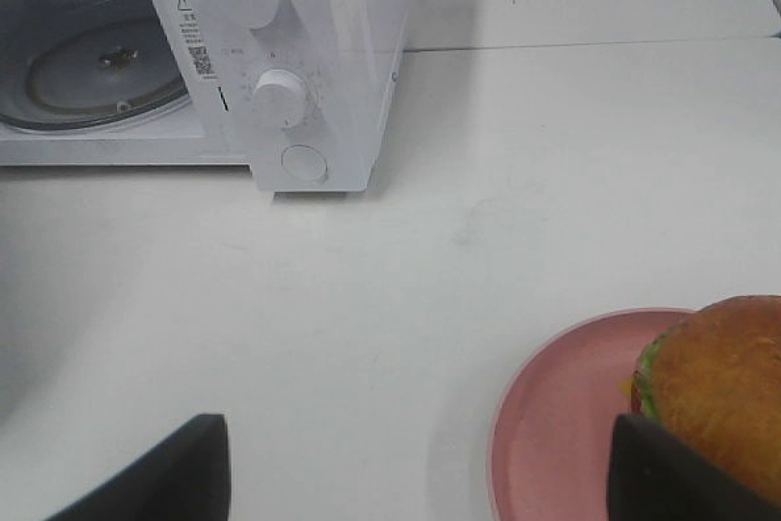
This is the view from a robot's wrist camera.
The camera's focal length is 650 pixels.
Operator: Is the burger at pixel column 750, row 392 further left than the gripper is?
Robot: No
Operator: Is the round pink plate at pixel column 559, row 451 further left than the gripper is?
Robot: No
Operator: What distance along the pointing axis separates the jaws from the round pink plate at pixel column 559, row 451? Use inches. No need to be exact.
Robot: 8in
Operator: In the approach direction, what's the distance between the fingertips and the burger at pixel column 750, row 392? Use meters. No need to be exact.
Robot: 0.12m
